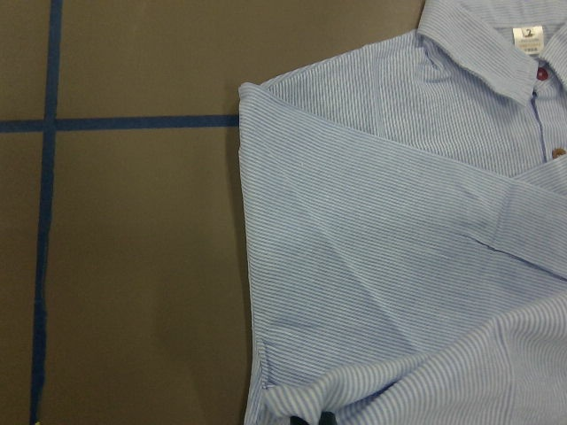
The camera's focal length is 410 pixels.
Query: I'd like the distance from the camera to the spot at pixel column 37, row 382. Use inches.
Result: 11.5 in
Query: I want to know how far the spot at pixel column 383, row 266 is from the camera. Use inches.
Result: 12.3 in
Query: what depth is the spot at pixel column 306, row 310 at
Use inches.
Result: 12.0 in
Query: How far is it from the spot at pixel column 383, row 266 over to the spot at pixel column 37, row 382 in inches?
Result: 10.4 in
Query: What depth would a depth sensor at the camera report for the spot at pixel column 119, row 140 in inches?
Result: 12.6 in
